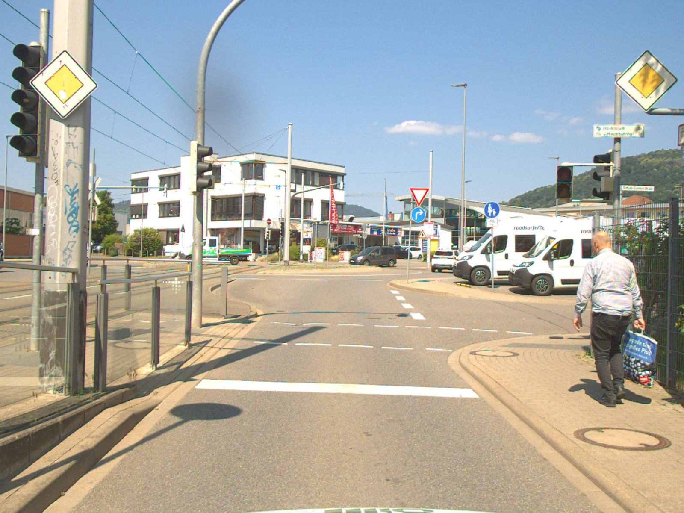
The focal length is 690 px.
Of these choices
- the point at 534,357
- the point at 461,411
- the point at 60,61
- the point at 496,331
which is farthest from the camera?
the point at 496,331

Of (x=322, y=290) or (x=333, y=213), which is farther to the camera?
(x=333, y=213)

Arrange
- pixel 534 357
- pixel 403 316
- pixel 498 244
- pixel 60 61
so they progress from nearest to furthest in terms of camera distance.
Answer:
pixel 60 61 < pixel 534 357 < pixel 403 316 < pixel 498 244

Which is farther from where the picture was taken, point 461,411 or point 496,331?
point 496,331

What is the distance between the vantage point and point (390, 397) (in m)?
7.30

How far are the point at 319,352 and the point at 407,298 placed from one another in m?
12.4

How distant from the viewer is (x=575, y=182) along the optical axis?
11.6 metres

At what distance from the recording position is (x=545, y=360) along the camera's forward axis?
9810 mm

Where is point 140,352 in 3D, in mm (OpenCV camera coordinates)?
(-2836, 1284, 9736)

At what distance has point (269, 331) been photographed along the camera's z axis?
41.0 ft

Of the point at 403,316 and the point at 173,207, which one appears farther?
the point at 173,207

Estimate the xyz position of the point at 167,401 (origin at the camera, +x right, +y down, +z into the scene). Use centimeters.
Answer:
(-173, 137, 685)

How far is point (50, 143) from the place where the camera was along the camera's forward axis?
915cm

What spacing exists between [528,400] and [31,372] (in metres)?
5.39

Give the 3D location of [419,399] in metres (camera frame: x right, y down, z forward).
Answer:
(0.82, 1.45, 7.35)

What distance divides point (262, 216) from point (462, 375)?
69.3 meters

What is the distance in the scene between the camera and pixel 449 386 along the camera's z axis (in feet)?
26.5

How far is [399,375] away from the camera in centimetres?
870

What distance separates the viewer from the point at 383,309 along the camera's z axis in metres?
18.0

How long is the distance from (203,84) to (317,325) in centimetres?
495

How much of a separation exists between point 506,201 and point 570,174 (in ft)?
46.8

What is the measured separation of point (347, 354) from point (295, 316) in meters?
5.40

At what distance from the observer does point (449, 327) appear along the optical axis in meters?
14.3
